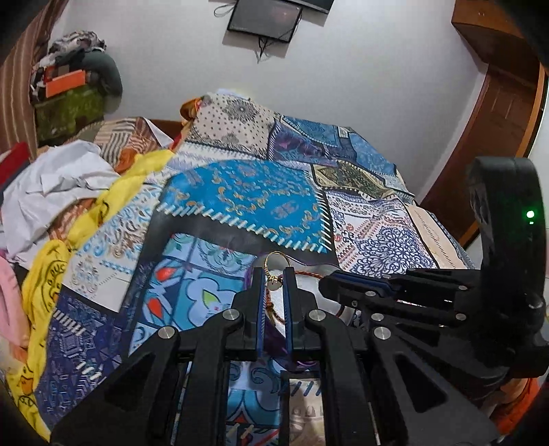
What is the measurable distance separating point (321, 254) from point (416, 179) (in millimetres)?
2248

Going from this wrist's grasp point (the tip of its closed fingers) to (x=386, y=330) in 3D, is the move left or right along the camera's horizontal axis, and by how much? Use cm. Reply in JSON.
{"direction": "right", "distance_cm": 4.3}

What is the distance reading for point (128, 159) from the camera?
623 millimetres

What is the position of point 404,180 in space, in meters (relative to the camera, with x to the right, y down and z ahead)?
(1.348, -0.428, 1.880)

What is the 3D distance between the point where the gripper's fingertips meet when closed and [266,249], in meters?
0.10

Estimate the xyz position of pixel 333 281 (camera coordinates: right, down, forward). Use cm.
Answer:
(4.3, 4.4, 14.7)

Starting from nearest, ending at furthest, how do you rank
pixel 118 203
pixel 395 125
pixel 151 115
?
pixel 118 203, pixel 151 115, pixel 395 125

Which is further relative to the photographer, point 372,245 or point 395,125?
point 395,125

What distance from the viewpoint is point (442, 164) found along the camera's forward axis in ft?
5.55

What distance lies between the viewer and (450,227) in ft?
4.80

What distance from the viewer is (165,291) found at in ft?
0.53

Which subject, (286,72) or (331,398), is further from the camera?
(286,72)

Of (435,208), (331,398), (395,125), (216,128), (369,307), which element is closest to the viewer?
(331,398)

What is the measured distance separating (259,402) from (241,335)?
9.5 cm

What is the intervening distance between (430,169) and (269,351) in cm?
245.2

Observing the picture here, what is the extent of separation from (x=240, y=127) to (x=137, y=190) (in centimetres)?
33.2

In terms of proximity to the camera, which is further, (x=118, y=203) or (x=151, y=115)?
(x=151, y=115)

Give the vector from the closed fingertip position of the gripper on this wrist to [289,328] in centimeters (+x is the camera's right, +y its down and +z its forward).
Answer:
(0.6, 0.8, -5.4)

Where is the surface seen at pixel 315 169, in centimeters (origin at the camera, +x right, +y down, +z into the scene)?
(9.3, -12.1, 47.6)

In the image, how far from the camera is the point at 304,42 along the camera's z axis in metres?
1.00

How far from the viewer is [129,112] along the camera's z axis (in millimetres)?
1144

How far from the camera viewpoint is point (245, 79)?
117.1 centimetres

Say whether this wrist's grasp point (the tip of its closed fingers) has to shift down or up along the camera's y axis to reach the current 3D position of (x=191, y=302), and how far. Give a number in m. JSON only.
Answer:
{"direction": "down", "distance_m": 0.035}

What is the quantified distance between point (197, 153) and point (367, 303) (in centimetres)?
49.0

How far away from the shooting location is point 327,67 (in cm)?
113.9

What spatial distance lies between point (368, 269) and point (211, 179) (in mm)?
230

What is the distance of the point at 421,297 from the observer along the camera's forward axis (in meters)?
0.11
